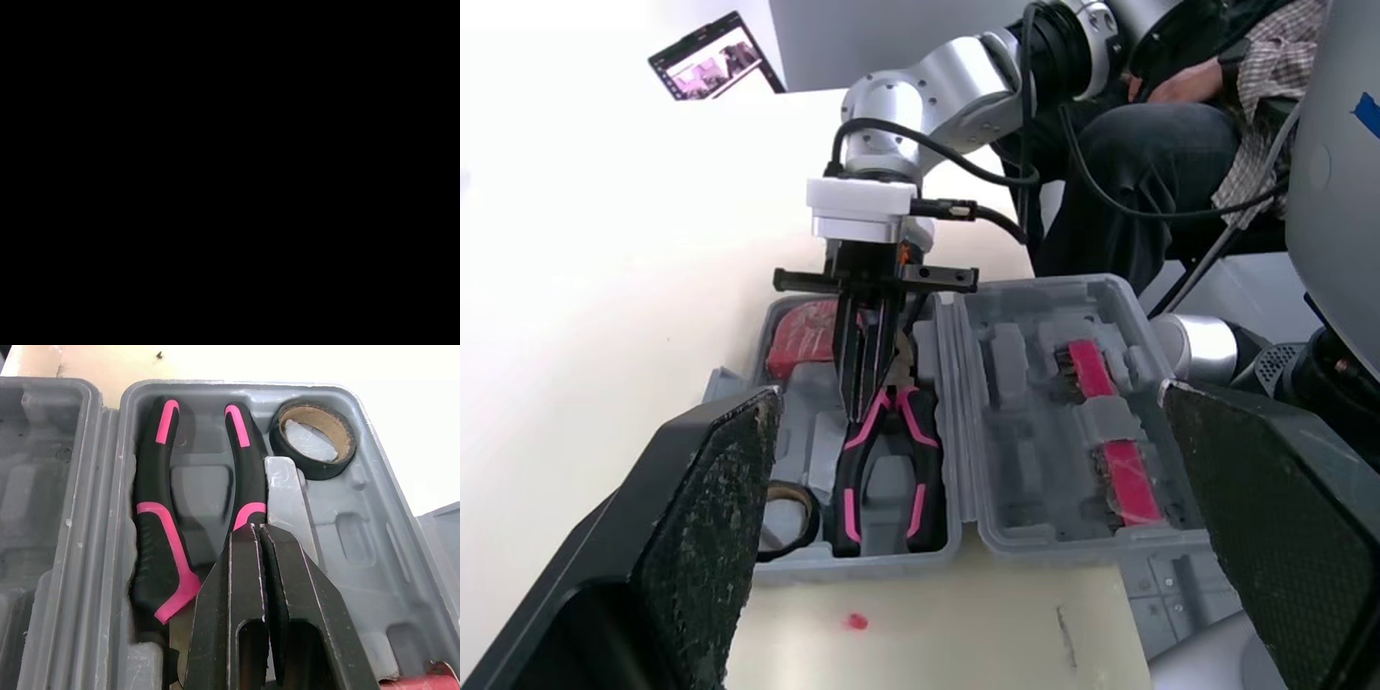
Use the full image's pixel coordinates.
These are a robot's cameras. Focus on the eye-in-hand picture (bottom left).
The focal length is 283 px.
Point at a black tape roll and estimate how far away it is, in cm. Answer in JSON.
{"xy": [313, 440], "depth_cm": 13.2}
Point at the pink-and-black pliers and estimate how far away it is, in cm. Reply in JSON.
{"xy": [157, 539], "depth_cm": 9.6}
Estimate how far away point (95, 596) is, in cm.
8.3
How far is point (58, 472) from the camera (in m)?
0.116
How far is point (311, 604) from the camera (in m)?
0.058
